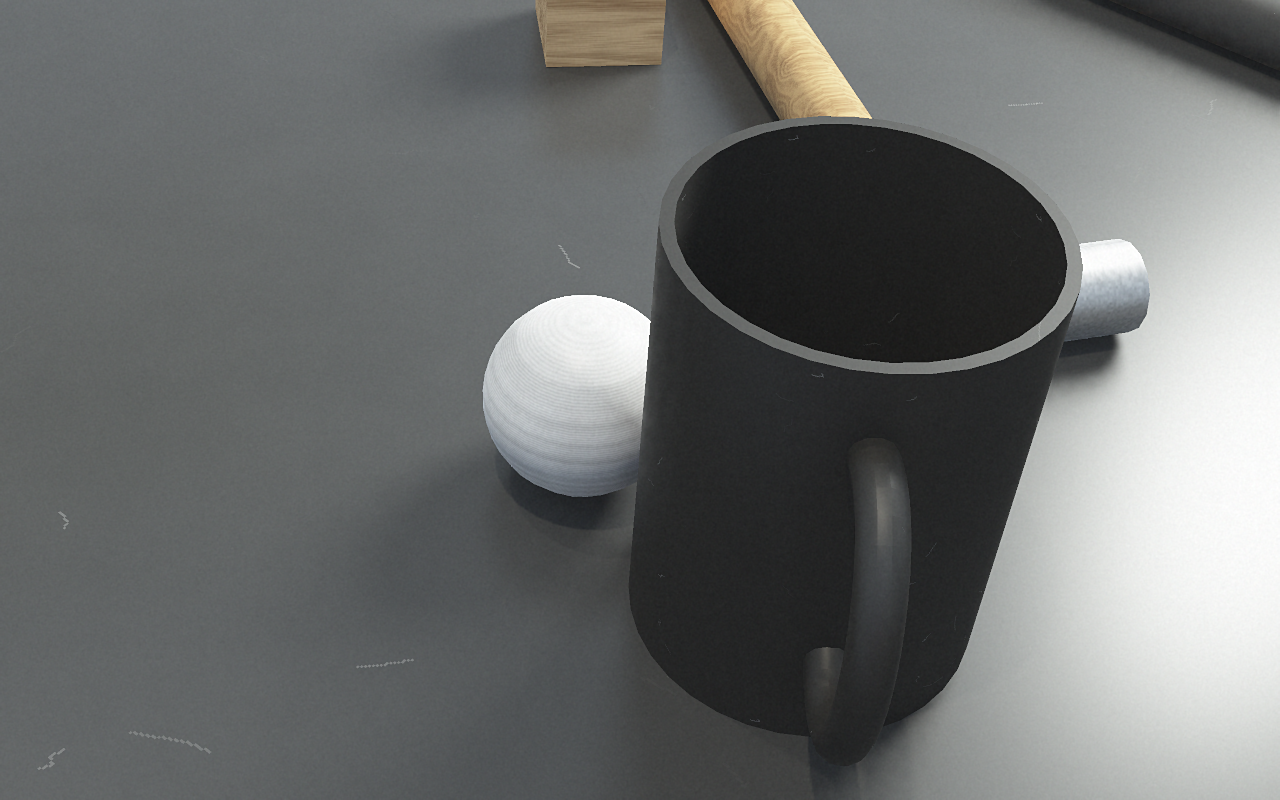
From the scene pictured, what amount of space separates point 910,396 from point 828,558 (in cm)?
4.5

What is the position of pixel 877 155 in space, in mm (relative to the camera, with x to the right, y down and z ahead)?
(51, -52, 341)

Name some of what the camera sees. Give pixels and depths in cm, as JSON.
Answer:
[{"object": "ball", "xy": [570, 394], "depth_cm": 36.7}]

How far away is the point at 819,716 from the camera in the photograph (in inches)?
12.49

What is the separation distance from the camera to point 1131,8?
59.7cm

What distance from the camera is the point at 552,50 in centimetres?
54.5

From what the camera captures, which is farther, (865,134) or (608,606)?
(608,606)

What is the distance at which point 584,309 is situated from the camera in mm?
378

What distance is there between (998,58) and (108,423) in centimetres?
33.7

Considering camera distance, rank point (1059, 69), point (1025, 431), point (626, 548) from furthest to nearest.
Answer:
point (1059, 69) → point (626, 548) → point (1025, 431)

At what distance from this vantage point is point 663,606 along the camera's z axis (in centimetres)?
35.0

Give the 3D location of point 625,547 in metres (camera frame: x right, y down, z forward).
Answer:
(-0.004, 0.036, 0.389)

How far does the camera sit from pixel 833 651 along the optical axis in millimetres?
330

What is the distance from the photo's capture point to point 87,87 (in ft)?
1.718

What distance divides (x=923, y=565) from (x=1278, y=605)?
12.3 centimetres

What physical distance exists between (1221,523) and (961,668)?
90 mm

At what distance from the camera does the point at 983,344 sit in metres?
0.351

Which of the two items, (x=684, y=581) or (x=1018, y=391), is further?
(x=684, y=581)
